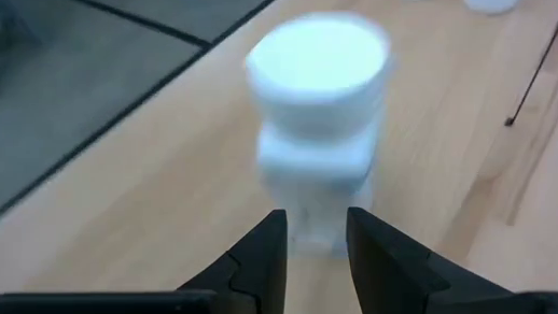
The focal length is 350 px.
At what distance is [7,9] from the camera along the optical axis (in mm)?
2488

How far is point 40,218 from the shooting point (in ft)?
0.609

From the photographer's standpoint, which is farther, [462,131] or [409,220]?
[462,131]

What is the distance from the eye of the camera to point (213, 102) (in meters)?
0.224

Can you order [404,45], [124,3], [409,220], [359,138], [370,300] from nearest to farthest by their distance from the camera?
[370,300] → [359,138] → [409,220] → [404,45] → [124,3]

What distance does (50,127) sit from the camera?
1865 mm

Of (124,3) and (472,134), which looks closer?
(472,134)

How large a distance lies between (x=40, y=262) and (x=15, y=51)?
2991 mm

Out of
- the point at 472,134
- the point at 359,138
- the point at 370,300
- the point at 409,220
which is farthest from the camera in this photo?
the point at 472,134

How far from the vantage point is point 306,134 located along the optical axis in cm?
10.2

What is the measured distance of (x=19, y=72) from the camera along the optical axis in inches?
89.68

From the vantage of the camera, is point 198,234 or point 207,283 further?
point 198,234

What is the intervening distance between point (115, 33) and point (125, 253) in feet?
8.635

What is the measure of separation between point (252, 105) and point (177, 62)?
199.9 cm

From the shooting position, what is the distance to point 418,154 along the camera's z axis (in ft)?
0.565

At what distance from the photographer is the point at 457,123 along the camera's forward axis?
0.593 ft

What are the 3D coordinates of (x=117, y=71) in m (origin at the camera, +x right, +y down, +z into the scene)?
(-0.962, -0.511, 2.099)

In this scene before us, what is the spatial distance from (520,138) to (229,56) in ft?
0.978

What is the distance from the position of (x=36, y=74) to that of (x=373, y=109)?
106.02 inches

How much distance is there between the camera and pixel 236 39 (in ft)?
0.876

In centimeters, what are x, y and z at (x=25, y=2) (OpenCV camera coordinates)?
(-215.4, -131.3, 299.0)

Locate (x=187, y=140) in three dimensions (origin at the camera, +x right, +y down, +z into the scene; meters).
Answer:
(-0.053, -0.010, 0.206)

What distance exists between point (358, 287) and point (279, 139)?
0.158 feet
